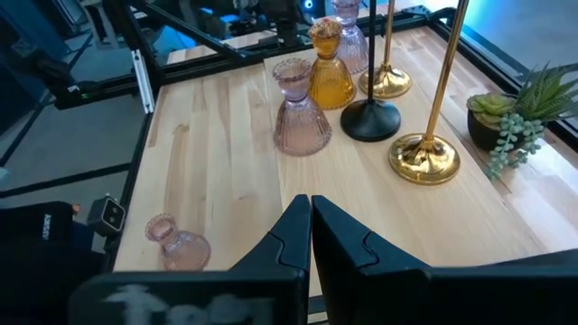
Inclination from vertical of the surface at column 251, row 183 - 90 deg
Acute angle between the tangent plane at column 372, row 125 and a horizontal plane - 29 deg
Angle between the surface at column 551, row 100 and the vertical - 27 deg
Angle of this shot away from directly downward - 42 deg
